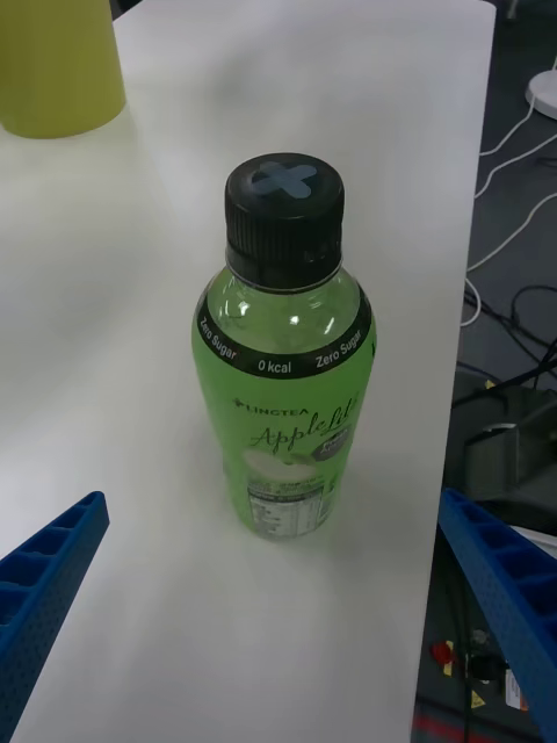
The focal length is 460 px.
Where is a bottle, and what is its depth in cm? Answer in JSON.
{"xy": [283, 354], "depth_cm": 13.0}
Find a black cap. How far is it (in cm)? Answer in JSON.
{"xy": [283, 221], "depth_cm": 10.5}
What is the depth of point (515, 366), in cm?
127.1
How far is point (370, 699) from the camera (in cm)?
22.4
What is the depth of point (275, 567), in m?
0.260
